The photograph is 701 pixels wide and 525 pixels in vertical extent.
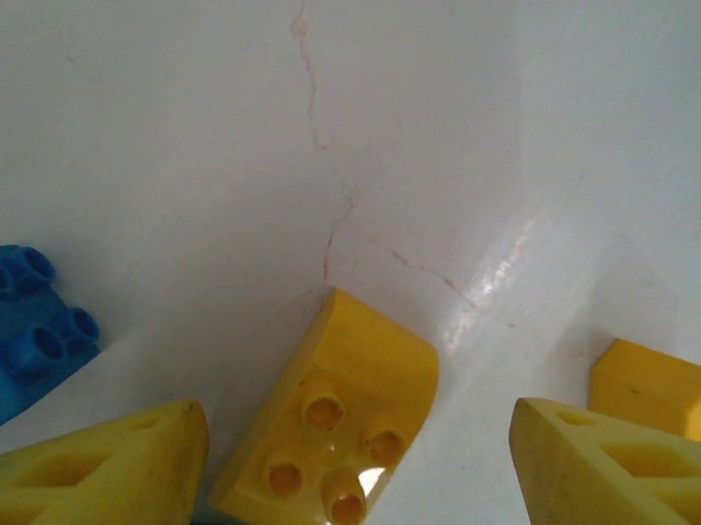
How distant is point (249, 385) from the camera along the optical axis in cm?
11.1

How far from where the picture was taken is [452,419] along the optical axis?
12.2cm

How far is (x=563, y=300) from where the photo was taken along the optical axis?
12.5 cm

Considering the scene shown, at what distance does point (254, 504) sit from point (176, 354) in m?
0.040

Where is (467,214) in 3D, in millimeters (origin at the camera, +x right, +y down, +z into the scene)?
(32, -13, 117)

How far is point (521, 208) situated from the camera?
12.0 centimetres

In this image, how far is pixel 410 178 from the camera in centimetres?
11.3

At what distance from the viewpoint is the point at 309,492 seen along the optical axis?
95 millimetres

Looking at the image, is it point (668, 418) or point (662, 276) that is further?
point (662, 276)

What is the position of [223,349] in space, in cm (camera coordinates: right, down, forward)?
(-3.2, 2.2, 10.9)

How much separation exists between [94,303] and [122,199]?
1.01 inches

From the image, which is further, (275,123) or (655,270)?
(655,270)

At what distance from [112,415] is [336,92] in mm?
98

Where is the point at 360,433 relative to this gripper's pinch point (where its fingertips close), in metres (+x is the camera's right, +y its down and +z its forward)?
(0.001, 0.004, 0.003)

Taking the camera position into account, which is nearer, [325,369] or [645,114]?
[325,369]

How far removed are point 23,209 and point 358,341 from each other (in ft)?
0.271

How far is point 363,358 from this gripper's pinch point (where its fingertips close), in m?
0.014

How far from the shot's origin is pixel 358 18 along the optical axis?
107mm

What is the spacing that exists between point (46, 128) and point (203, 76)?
0.122ft

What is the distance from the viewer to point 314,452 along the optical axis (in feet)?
0.310

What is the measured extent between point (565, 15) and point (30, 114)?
0.137 metres

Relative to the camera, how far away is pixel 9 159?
0.315ft

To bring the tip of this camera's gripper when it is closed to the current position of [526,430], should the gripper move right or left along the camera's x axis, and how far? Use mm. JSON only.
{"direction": "right", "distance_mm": 34}

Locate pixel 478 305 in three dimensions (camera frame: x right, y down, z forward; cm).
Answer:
(3.5, 1.2, 12.0)

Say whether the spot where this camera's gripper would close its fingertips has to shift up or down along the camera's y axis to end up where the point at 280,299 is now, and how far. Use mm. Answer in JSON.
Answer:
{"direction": "up", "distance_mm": 25}
